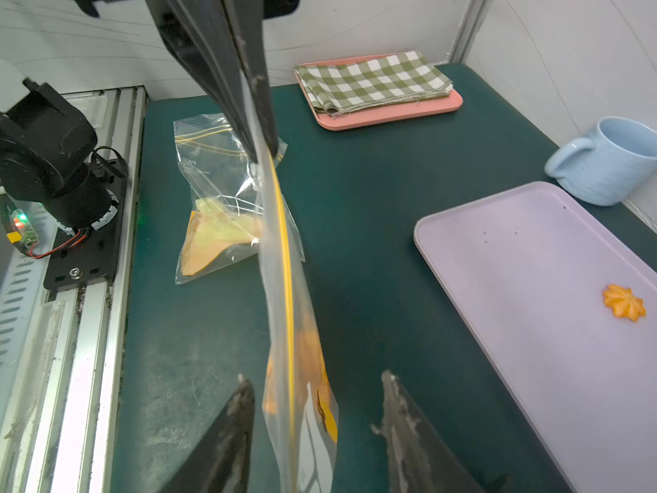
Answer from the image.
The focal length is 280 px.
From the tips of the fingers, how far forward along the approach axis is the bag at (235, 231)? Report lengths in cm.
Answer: About 26.3cm
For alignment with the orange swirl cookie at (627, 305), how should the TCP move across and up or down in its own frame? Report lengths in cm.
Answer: 37.3cm to the right and 12.5cm down
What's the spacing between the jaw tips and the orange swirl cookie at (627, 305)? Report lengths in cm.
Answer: About 44.3cm
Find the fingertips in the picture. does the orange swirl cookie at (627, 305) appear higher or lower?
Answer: Higher
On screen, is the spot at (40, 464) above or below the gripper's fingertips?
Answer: Below
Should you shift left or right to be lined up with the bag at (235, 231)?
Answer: Left
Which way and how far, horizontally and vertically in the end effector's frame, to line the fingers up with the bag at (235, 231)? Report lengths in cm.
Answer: 10.5cm to the left and 6.2cm down
